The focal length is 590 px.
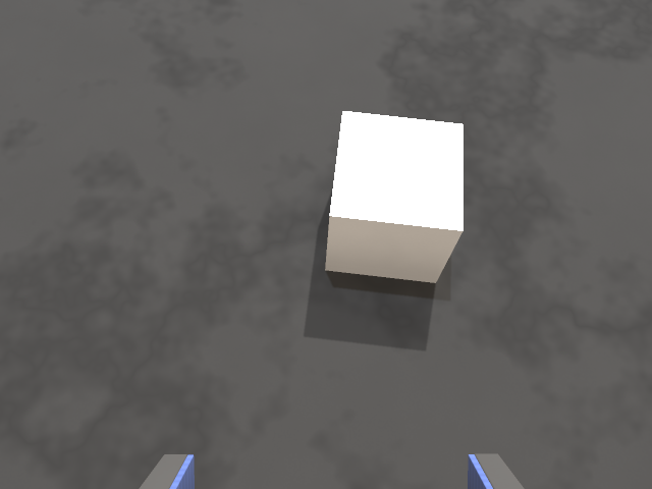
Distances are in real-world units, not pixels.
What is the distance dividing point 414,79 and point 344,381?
0.168 metres

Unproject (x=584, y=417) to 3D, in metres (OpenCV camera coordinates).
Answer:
(0.106, 0.071, 0.240)

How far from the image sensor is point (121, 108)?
30.2cm

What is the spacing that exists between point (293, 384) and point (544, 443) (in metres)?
0.103

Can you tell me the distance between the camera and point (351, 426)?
235 mm

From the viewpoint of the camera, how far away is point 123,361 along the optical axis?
0.800ft

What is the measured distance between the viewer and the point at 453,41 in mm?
331

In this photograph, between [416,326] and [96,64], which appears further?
[96,64]

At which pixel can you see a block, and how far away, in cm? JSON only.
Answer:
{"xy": [395, 197], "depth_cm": 22.5}

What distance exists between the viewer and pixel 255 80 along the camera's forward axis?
0.313m

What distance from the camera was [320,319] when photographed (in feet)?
0.836

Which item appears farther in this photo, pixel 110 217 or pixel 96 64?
pixel 96 64

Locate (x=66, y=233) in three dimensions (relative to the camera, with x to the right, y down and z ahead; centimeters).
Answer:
(-11.9, -0.5, 26.9)

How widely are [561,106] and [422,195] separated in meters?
0.135

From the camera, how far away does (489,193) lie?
0.287m

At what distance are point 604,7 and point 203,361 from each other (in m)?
0.305

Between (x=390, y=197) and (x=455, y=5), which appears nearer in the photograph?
(x=390, y=197)

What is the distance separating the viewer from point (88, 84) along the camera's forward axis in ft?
1.012
